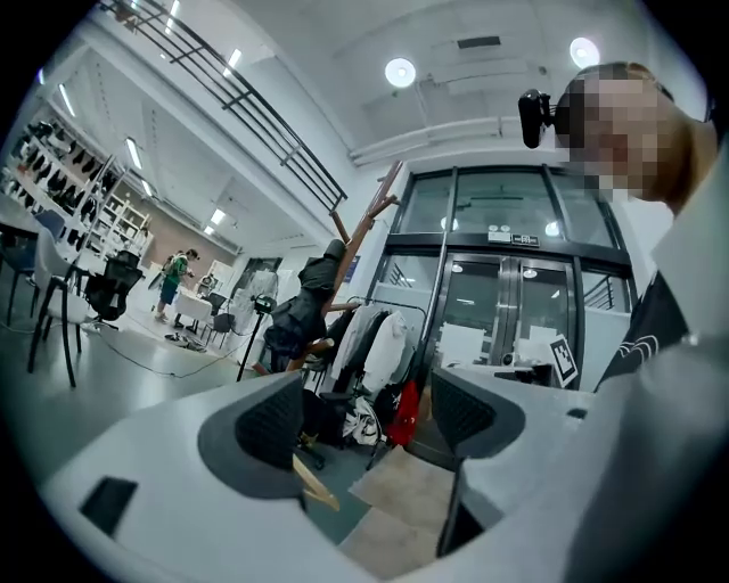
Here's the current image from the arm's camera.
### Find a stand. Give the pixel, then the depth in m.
(361, 233), 0.44 meters

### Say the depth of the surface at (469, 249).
The depth is 1.94 meters.

